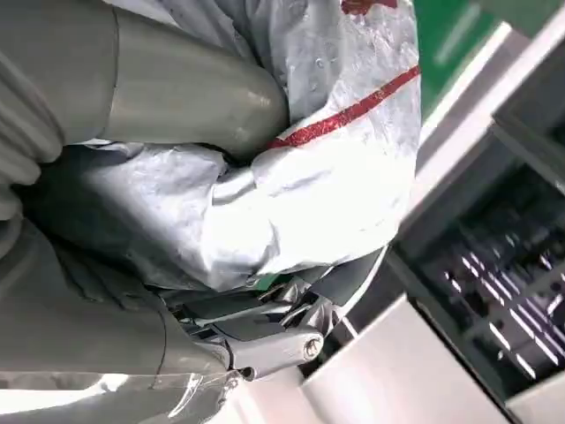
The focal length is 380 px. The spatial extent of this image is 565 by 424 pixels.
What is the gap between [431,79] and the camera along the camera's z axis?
603mm

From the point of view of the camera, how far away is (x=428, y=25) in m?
0.50

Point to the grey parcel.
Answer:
(304, 169)

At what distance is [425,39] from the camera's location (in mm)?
520

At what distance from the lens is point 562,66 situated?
240.5cm

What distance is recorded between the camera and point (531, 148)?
249.0cm
